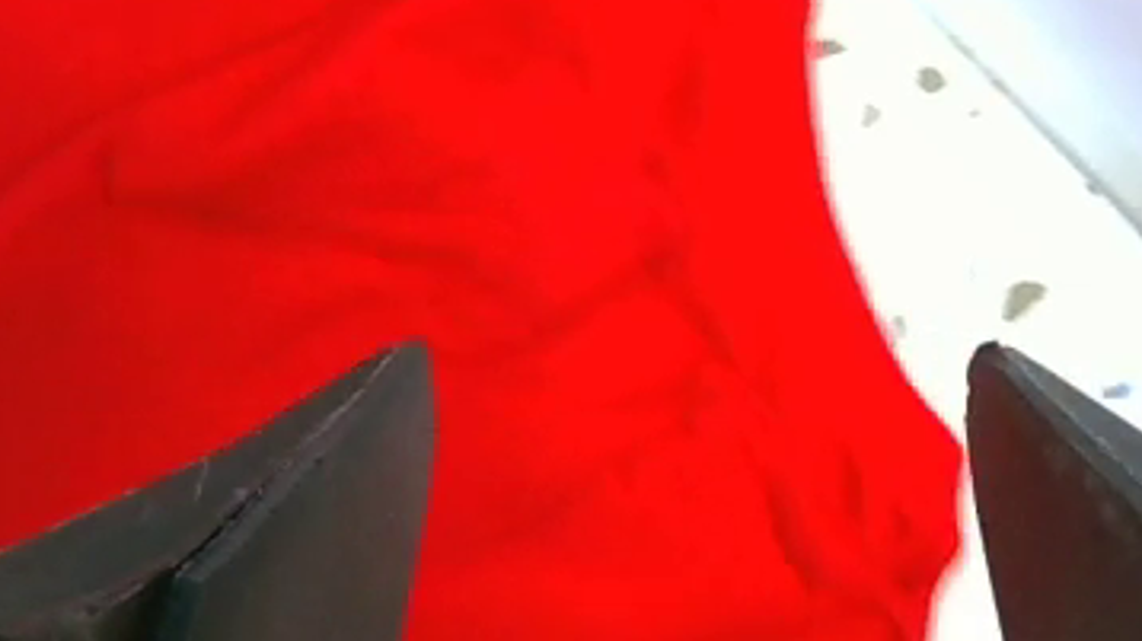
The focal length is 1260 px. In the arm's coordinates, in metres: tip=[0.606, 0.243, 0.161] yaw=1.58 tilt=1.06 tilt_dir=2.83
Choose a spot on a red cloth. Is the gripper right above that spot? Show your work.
Red cloth: at (97, 113)
Spot straight below the gripper: (382, 364)
Gap right in the picture ≈ -0.058 m
Gap up in the picture ≈ 0.049 m
Picture right, in the arm's axes = (cos(yaw), sin(yaw)) = (cos(1.58), sin(1.58)) = (-0.009, 1.000)
Picture up, in the arm's axes = (-sin(yaw), cos(yaw)) = (-1.000, -0.009)
Move = gap right · picture right + gap up · picture up = -0.058 · (-0.009, 1.000) + 0.049 · (-1.000, -0.009) = (-0.048, -0.058) m
Goal = tip + move = (0.606, 0.243) + (-0.048, -0.058) = (0.558, 0.185) m
Length of the move = √((-0.048)² + (-0.058)²) = 0.075 m
Lined up (within 0.02 m)? 0.075 ≥ 0.02, so no
